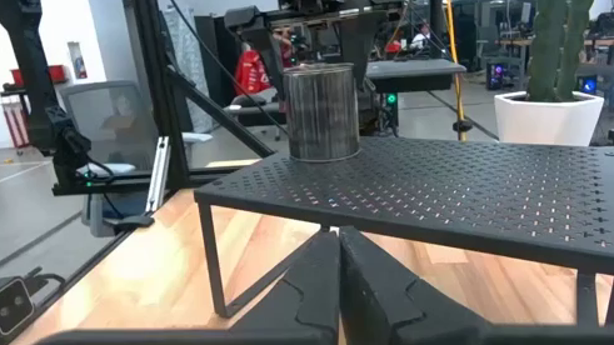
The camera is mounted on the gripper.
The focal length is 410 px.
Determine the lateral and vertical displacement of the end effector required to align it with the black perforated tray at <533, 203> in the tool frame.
You'd move 5.6 inches right and 2.2 inches down.
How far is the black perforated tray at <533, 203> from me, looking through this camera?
Its depth is about 10.5 inches.
